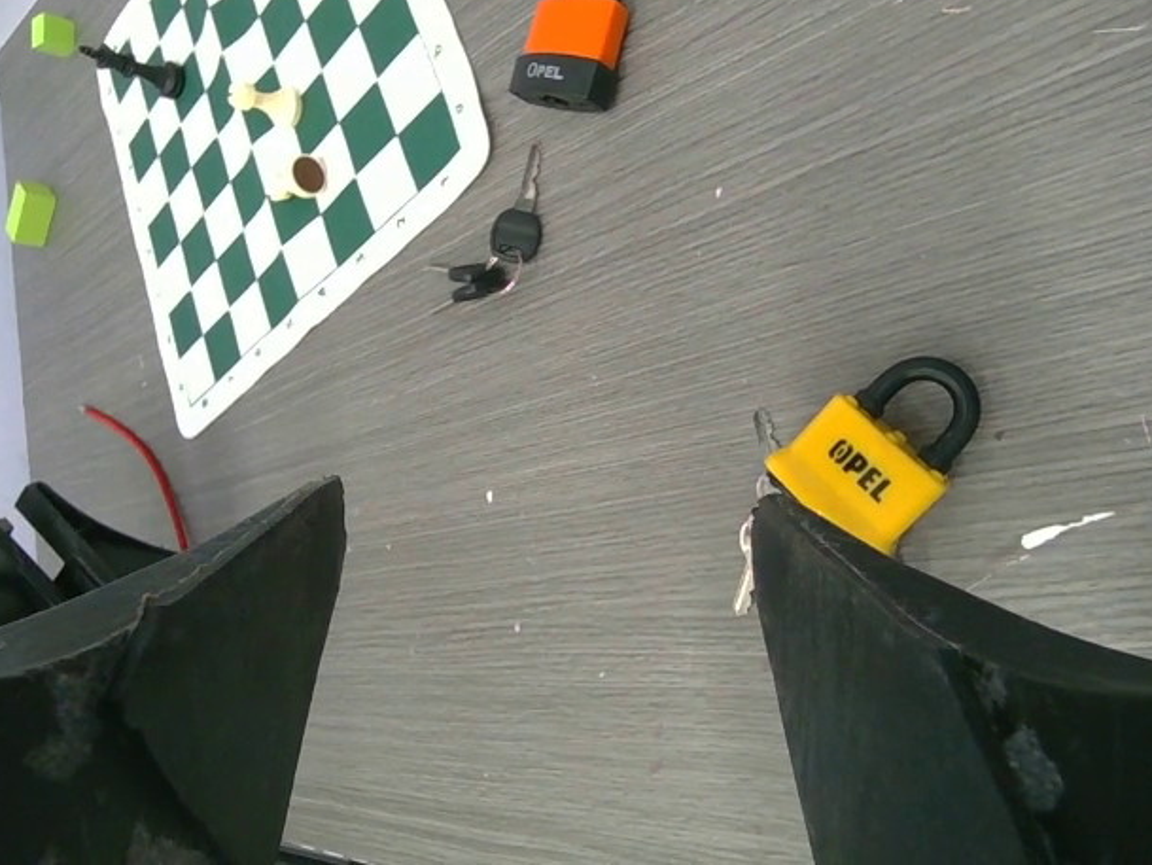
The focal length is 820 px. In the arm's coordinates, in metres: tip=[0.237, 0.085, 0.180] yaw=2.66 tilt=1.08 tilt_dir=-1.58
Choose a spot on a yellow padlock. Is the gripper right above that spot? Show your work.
Yellow padlock: pixel (850, 468)
Spot straight below the gripper: (837, 476)
Error right in the image ≈ 0.004 m
Error up in the image ≈ 0.002 m
Image right, in the arm's axes = (cos(yaw), sin(yaw)) = (cos(2.66), sin(2.66)) = (-0.886, 0.463)
Image up, in the arm's axes = (-sin(yaw), cos(yaw)) = (-0.463, -0.886)
Move = error right × image right + error up × image up = 0.004 × (-0.886, 0.463) + 0.002 × (-0.463, -0.886) = (-0.004, 0.000) m
Target = tip + move = (0.237, 0.085) + (-0.004, 0.000) = (0.233, 0.085) m
Length of the move = √((-0.004)² + 0.000²) = 0.004 m
Lined up (within 0.02 m)? 0.004 < 0.02, so yes
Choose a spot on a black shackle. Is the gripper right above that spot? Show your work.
Black shackle: pixel (939, 371)
Spot straight below the gripper: (837, 476)
Error right in the image ≈ 0.028 m
Error up in the image ≈ 0.033 m
Image right, in the arm's axes = (cos(yaw), sin(yaw)) = (cos(2.66), sin(2.66)) = (-0.886, 0.463)
Image up, in the arm's axes = (-sin(yaw), cos(yaw)) = (-0.463, -0.886)
Move = error right × image right + error up × image up = 0.028 × (-0.886, 0.463) + 0.033 × (-0.463, -0.886) = (-0.040, -0.016) m
Target = tip + move = (0.237, 0.085) + (-0.040, -0.016) = (0.197, 0.069) m
Length of the move = √((-0.040)² + (-0.016)²) = 0.043 m
Lined up (within 0.02 m)? 0.043 ≥ 0.02, so no
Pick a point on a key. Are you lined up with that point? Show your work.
Key: pixel (515, 229)
Spot straight below the gripper: (837, 476)
Error right in the image ≈ -0.150 m
Error up in the image ≈ 0.104 m
Image right, in the arm's axes = (cos(yaw), sin(yaw)) = (cos(2.66), sin(2.66)) = (-0.886, 0.463)
Image up, in the arm's axes = (-sin(yaw), cos(yaw)) = (-0.463, -0.886)
Move = error right × image right + error up × image up = -0.150 × (-0.886, 0.463) + 0.104 × (-0.463, -0.886) = (0.085, -0.162) m
Target = tip + move = (0.237, 0.085) + (0.085, -0.162) = (0.322, -0.077) m
Length of the move = √(0.085² + (-0.162)²) = 0.183 m
Lined up (within 0.02 m)? 0.183 ≥ 0.02, so no
